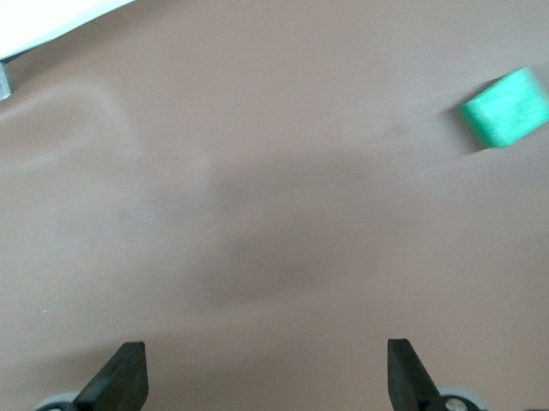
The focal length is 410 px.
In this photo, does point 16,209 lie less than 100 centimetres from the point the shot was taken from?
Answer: yes
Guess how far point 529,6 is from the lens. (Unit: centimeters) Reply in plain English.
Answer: Along the camera's viewing axis, point 529,6 is 35.5 centimetres out.
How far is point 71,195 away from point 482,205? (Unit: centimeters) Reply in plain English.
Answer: The real-world distance between point 71,195 and point 482,205 is approximately 45.1 centimetres.
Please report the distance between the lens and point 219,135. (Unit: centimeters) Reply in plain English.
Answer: The distance from the camera to point 219,135 comes out to 43.7 centimetres.
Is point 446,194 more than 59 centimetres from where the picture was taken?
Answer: no
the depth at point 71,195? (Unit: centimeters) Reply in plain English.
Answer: From the look of it, point 71,195 is 48.6 centimetres from the camera.
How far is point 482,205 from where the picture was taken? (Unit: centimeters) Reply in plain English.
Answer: The range from the camera to point 482,205 is 39.0 centimetres.
